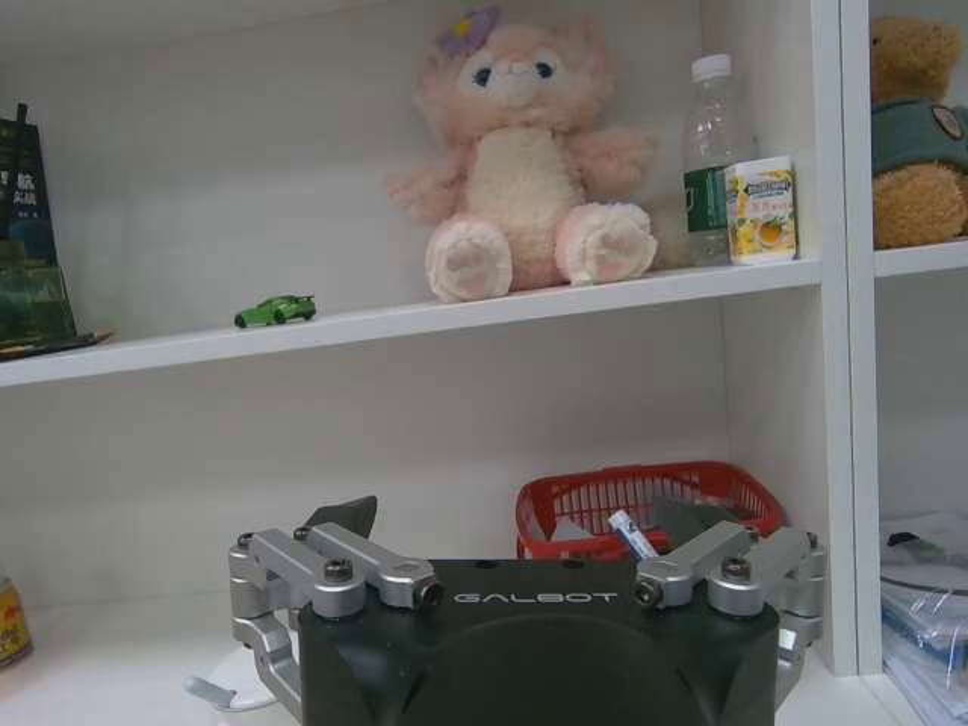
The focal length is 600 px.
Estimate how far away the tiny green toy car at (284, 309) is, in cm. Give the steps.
Actual size ≈ 7.4 cm
Edge pixels: (237, 316), (314, 305)
Apparent size = sqrt((314 - 237)^2 + (316 - 305)^2) = 78 px
Distance = focal length * actual size / apparent size = 600 * 7.4 / 78 = 56.9 cm
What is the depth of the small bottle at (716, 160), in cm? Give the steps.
Actual size ≈ 4.7 cm
Edge pixels: (684, 160), (740, 160)
Apparent size = 740 - 684 = 56 px
Distance = focal length * actual size / apparent size = 600 * 4.7 / 56 = 50.4 cm
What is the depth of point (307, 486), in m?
0.746
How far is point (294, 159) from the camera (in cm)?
67.7
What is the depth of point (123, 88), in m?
0.676
